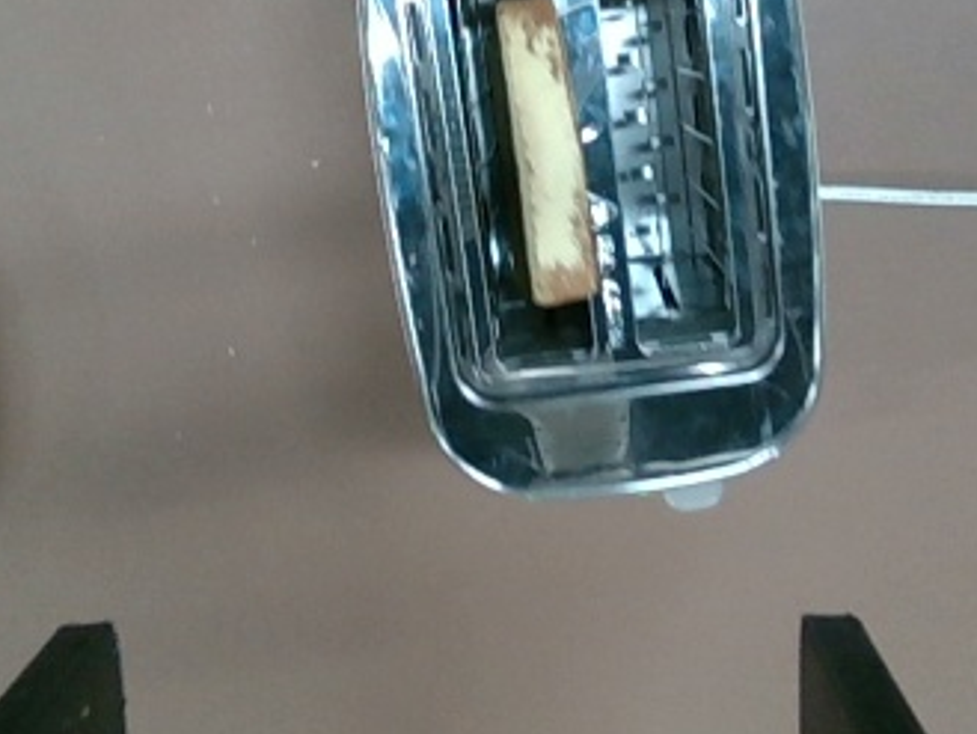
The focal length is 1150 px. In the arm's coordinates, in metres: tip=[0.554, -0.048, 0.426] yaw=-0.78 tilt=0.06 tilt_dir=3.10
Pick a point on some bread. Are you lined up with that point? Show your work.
Bread: pixel (538, 147)
Where the gripper would land: (532, 273)
Error right in the image ~ 0.002 m
Error up in the image ~ 0.047 m
Image right, in the arm's axes = (cos(yaw), sin(yaw)) = (cos(-0.78), sin(-0.78)) = (0.711, -0.703)
Image up, in the arm's axes = (-sin(yaw), cos(yaw)) = (0.703, 0.711)
Move = error right * image right + error up * image up = 0.002 * (0.711, -0.703) + 0.047 * (0.703, 0.711) = (0.034, 0.032) m
Target = tip + move = (0.554, -0.048) + (0.034, 0.032) = (0.588, -0.016) m
Length of the move = sqrt(0.034**2 + 0.032**2) = 0.047 m
Lined up (within 0.02 m)? 0.047 >= 0.02, so no
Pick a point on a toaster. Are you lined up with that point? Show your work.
Toaster: pixel (592, 396)
Where the gripper would land: (532, 273)
Error right in the image ~ 0.021 m
Error up in the image ~ -0.043 m
Image right, in the arm's axes = (cos(yaw), sin(yaw)) = (cos(-0.78), sin(-0.78)) = (0.711, -0.703)
Image up, in the arm's axes = (-sin(yaw), cos(yaw)) = (0.703, 0.711)
Move = error right * image right + error up * image up = 0.021 * (0.711, -0.703) + (-0.043) * (0.703, 0.711) = (-0.015, -0.045) m
Target = tip + move = (0.554, -0.048) + (-0.015, -0.045) = (0.539, -0.093) m
Length of the move = sqrt((-0.015)**2 + (-0.045)**2) = 0.047 m
Lined up (within 0.02 m)? 0.047 >= 0.02, so no
